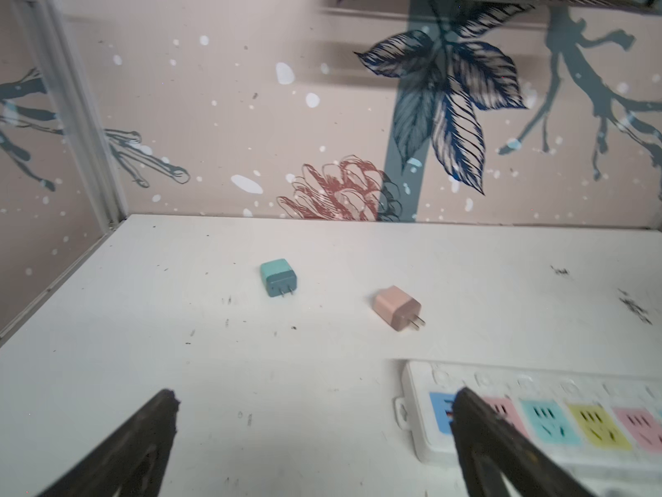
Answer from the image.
Input: From this view, does the teal plug at (279,278) appear wider than 0.028 metres?
Output: Yep
Input: Which way, left or right, should the white power strip at (610,427) be dragged across the image to reach the teal plug at (279,278)?
Output: Left
Input: If the teal plug at (279,278) were slid to the white power strip at (610,427), which way would it move in the image, down or up?
Output: Down
